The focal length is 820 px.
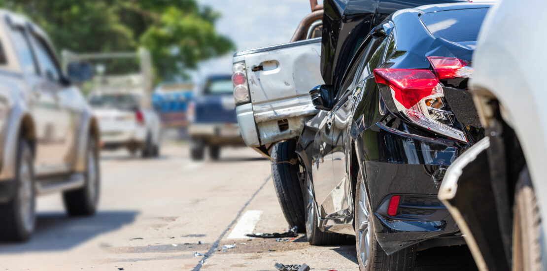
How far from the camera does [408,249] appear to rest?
3.98 m

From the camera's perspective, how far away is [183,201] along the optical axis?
352 inches

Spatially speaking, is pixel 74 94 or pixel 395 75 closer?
pixel 395 75

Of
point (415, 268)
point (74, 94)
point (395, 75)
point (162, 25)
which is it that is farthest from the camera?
point (162, 25)

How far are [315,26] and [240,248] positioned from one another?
2.65 meters

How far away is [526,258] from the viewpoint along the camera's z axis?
2.27 metres

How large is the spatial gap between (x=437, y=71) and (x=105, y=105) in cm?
1675

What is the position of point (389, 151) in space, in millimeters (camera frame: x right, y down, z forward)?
(513, 69, 3648)

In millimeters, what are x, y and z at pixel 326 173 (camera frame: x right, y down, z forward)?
(319, 225, 4906)

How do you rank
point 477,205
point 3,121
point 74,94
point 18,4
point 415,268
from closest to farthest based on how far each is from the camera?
point 477,205, point 415,268, point 3,121, point 74,94, point 18,4

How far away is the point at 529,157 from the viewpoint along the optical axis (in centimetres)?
214

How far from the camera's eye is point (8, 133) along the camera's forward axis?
19.0 feet

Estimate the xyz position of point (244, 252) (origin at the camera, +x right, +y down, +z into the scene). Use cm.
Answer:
(-20, 82, 575)

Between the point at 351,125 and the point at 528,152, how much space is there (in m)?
2.01

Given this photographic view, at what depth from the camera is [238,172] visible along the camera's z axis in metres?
10.7

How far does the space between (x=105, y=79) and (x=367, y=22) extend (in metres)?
20.3

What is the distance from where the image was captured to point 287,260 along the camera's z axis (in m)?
5.34

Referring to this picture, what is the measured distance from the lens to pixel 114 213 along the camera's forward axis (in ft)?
29.5

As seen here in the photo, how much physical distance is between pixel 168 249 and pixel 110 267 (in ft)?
2.43

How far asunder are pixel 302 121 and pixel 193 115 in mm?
11033

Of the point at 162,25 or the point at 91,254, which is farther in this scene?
the point at 162,25

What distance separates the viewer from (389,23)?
4.36 m

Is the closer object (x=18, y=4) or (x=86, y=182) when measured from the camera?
(x=86, y=182)
